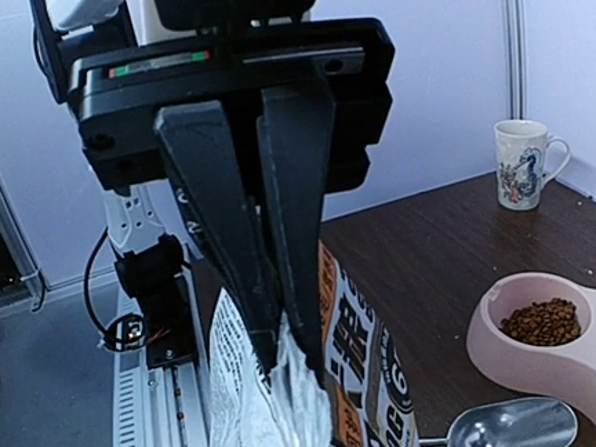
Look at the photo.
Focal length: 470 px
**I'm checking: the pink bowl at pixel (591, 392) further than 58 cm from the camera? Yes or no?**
no

